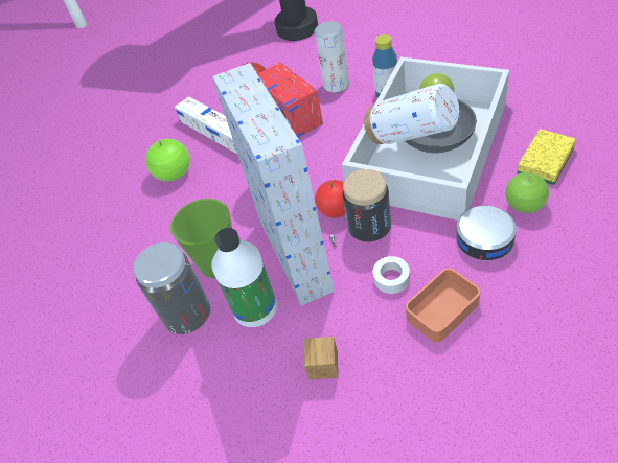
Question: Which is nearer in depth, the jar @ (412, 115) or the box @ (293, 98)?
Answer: The closer one is the jar.

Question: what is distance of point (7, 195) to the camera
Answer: About 114.6 cm.

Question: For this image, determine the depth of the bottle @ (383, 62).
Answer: 109.0 cm, roughly.

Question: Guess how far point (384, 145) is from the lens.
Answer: Looks like 107.0 cm.

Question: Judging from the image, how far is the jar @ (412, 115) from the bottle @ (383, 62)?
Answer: Close to 22.4 cm.

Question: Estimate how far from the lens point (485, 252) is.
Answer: I'd estimate 86.3 cm.

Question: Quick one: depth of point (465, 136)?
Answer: Somewhere near 103.2 cm.

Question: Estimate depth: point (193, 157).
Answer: 113.5 cm or so.

